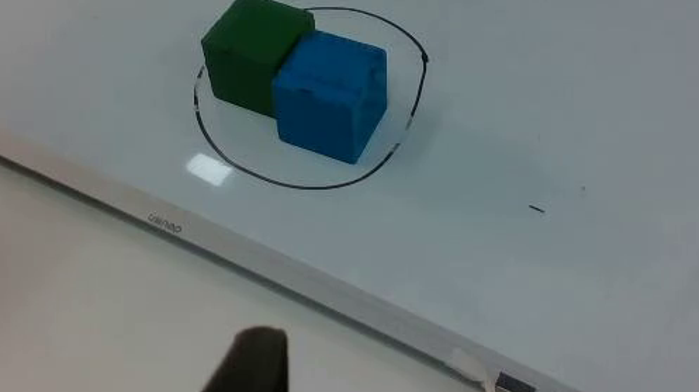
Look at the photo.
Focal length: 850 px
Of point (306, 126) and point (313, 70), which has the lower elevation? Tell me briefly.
Point (306, 126) is lower.
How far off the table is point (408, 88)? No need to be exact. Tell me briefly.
It's 0 inches up.
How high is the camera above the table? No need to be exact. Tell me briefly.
The camera is at 15 inches.
